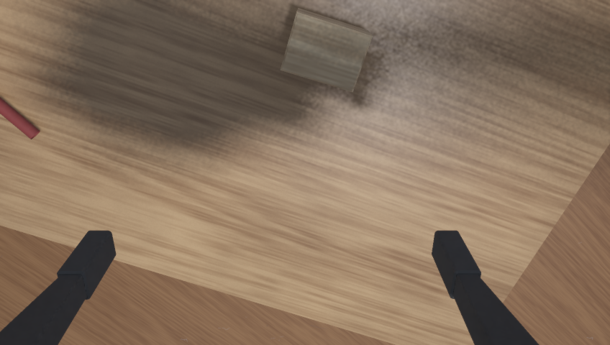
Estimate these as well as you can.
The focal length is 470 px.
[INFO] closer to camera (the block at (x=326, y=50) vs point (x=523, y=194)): The block at (x=326, y=50)
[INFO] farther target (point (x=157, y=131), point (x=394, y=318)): Point (x=394, y=318)
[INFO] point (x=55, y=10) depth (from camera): 222 mm
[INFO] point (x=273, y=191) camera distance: 258 mm
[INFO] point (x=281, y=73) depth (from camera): 232 mm
